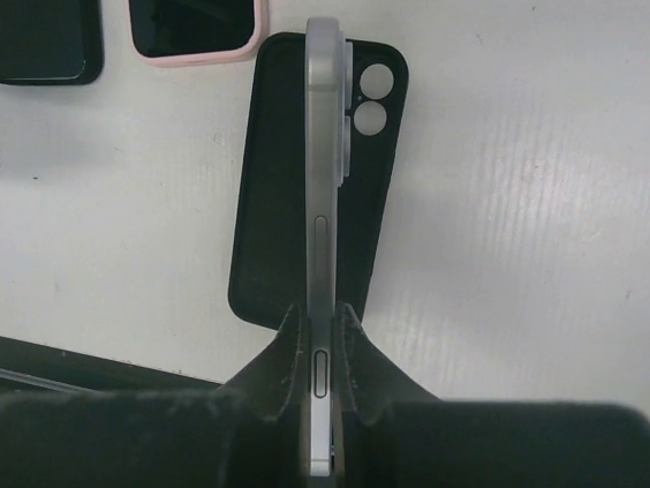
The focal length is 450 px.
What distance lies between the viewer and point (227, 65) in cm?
23.8

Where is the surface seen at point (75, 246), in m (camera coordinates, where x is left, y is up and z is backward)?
(0.156, -0.002, -0.280)

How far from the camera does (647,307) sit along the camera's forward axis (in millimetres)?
207

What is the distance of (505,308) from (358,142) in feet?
0.364

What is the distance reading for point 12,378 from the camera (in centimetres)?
31.1

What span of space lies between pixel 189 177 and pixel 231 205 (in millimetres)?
29

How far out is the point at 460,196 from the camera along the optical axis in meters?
0.221

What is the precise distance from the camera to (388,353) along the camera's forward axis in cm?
24.2

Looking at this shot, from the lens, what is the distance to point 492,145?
21.4 centimetres

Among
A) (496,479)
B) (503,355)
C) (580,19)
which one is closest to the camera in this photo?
(496,479)

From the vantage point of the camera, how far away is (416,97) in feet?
0.717

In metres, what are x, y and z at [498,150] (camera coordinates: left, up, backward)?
(-0.082, 0.044, -0.213)

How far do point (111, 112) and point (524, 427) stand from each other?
0.279 m

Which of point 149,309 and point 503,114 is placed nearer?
point 503,114

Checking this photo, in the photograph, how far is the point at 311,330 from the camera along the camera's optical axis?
122 mm

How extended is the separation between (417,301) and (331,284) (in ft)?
0.403

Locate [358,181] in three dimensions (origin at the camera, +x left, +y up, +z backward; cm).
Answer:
(-1.7, 3.1, -22.8)

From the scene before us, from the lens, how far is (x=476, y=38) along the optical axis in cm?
20.8

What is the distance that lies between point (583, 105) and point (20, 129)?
31.2cm

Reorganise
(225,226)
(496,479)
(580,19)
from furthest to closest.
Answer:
(225,226), (580,19), (496,479)

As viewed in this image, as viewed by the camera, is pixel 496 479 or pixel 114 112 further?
pixel 114 112

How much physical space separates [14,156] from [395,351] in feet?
0.854

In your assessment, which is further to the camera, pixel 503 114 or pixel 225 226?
pixel 225 226
